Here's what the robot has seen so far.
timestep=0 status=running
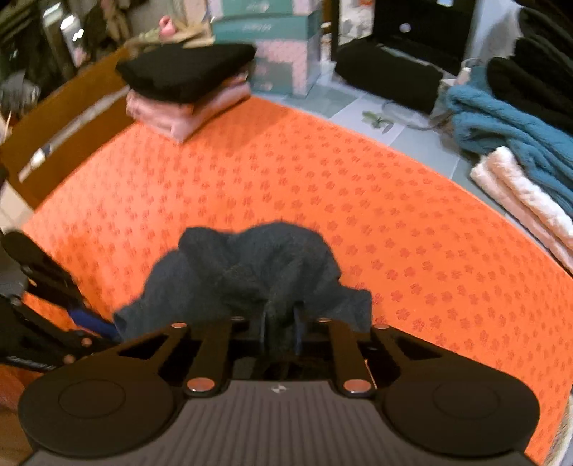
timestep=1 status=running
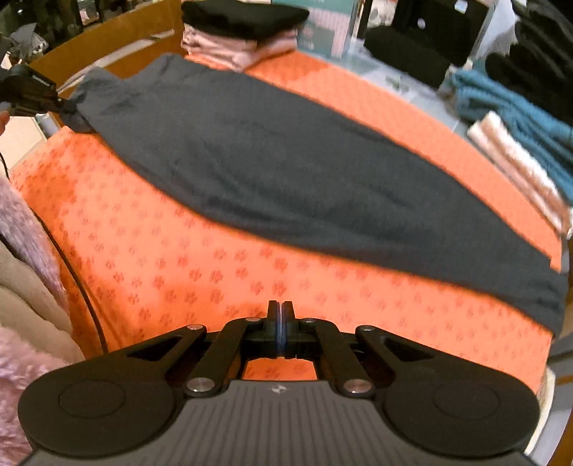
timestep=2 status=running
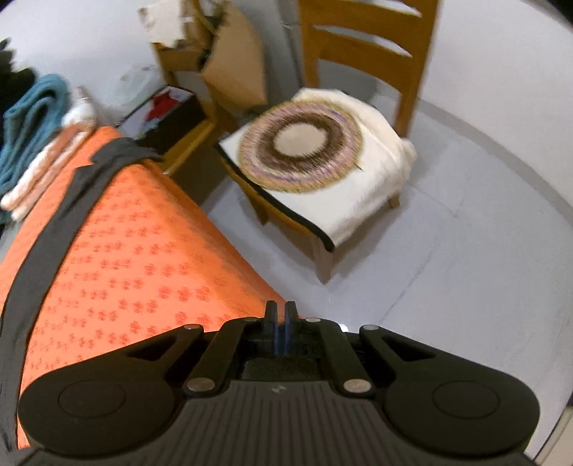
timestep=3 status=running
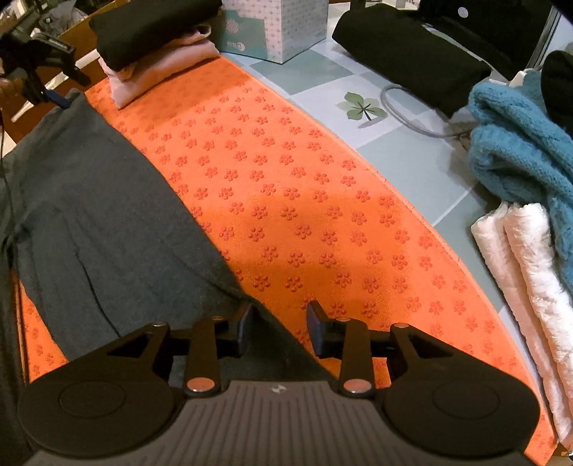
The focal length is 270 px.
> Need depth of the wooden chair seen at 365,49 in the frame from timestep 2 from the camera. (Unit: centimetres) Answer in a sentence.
The depth is 52.3 cm.
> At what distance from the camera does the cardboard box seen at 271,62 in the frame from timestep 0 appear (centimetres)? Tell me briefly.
35.7 cm from the camera.
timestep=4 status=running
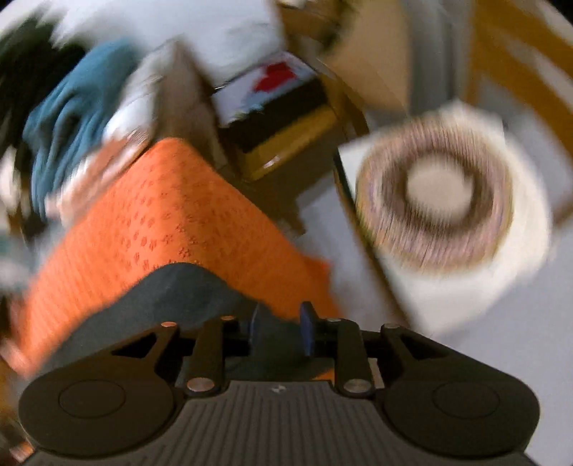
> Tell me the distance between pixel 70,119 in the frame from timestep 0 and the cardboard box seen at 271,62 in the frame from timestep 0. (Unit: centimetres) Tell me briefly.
Approximately 48.0 cm.
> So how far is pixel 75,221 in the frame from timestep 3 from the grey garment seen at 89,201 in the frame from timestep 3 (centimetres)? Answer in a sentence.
It's about 2.4 cm.
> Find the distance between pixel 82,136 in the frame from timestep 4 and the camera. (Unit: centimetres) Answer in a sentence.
The depth is 25.7 cm.
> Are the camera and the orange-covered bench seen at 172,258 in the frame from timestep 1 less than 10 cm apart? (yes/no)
no
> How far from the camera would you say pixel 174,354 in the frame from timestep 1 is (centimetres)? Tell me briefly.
6.8 cm or so.
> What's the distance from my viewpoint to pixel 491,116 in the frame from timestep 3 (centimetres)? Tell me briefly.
14.9 cm.
